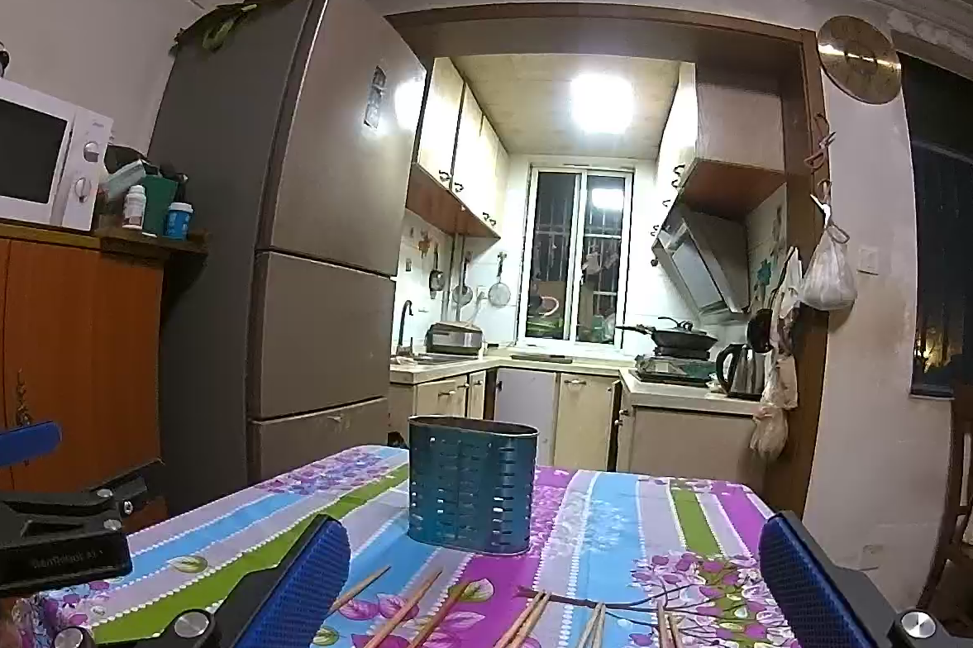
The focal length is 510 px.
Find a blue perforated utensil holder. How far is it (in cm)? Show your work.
Pixel: (471, 470)
Edges: (410, 480), (532, 490)
Size in pixels = sqrt((532 - 410)^2 + (490 - 480)^2) = 122 px
Real size: about 14.0 cm
Distance = focal length * real size / size in pixels = 510 * 14.0 / 122 = 58.5 cm
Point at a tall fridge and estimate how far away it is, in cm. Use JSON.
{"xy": [288, 127], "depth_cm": 88.9}
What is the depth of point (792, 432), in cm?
152.9
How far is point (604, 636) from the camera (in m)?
0.385
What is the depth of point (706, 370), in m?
2.267
